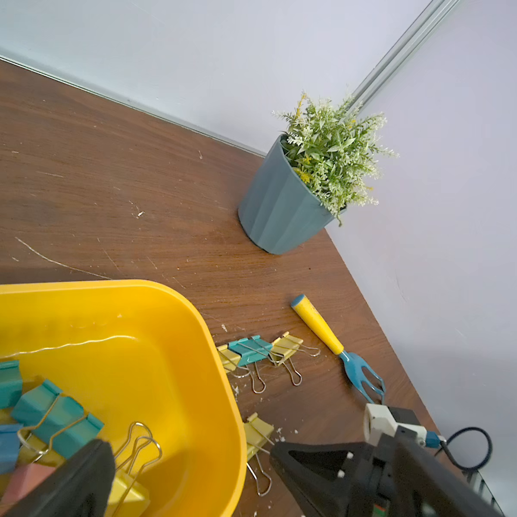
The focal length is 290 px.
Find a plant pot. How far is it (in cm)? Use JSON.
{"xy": [284, 216], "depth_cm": 39.7}
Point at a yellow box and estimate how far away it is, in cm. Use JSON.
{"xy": [117, 338], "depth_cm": 25.3}
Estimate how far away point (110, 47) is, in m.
0.383
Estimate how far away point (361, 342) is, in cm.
50.5
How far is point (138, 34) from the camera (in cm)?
38.4
